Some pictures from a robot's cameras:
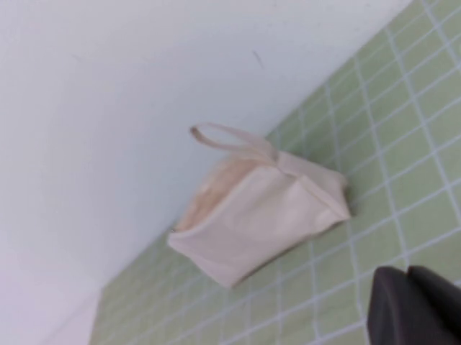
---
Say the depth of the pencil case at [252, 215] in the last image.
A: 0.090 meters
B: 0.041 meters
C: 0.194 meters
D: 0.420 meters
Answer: D
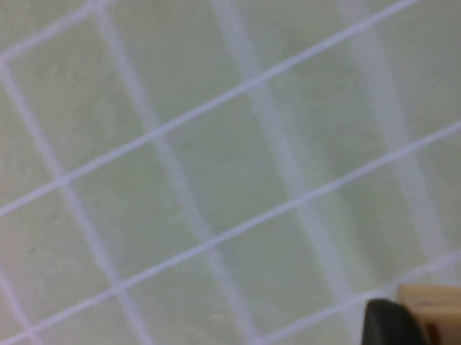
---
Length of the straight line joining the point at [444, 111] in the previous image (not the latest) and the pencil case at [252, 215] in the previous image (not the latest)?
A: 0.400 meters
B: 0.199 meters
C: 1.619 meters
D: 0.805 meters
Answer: B
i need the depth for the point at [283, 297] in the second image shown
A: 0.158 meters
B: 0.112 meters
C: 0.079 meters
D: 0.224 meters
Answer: D
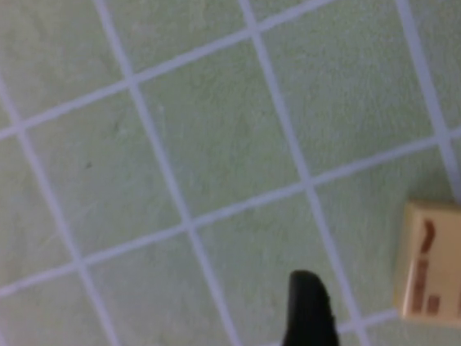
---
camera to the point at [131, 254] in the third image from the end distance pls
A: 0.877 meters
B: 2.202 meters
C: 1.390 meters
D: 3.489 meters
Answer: A
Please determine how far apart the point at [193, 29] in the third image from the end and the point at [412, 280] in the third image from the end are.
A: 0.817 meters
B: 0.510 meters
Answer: B
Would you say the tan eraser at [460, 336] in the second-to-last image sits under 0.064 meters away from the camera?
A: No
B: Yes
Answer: A
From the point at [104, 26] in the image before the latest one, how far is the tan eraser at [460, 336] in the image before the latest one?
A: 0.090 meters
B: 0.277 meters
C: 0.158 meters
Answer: C
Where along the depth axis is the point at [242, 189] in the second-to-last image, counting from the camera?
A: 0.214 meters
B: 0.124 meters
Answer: A
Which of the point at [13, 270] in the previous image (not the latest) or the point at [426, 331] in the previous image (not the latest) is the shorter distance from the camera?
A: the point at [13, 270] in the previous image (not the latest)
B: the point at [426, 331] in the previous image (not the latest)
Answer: B
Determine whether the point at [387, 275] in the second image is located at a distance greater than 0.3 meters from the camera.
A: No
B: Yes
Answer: A
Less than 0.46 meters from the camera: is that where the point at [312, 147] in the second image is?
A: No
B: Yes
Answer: B
